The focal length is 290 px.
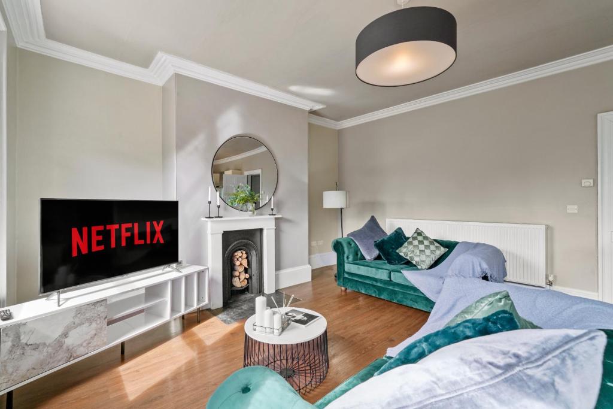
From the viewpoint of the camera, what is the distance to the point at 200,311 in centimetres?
322

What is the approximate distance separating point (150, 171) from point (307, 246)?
2.43 meters

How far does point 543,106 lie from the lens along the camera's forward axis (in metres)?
3.51

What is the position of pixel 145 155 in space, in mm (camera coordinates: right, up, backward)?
(-1955, 590, -3488)

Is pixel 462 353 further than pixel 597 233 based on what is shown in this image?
No

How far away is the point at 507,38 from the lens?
2.85 metres

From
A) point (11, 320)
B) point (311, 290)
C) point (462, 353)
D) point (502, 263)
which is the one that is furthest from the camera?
point (311, 290)

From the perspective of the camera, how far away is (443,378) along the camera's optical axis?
52 cm

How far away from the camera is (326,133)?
18.5ft

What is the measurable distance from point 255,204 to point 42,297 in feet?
7.81

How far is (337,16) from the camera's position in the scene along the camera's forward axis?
8.16 ft

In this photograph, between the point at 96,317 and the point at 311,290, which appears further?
the point at 311,290

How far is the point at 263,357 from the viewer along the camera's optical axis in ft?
6.79

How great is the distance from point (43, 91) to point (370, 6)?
10.5 feet

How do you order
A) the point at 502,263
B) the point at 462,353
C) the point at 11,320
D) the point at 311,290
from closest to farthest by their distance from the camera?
the point at 462,353 → the point at 11,320 → the point at 502,263 → the point at 311,290

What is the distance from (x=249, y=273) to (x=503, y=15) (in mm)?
3811

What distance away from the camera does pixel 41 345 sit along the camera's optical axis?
1815 millimetres

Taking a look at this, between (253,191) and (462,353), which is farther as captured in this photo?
(253,191)

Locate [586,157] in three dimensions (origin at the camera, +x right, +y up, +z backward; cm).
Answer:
(316, 53, -323)

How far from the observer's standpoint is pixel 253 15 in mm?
2465

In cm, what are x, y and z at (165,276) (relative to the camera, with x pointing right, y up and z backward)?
(-132, -67, -269)

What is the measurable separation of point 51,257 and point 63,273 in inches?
6.0

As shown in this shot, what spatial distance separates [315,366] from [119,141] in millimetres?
3161
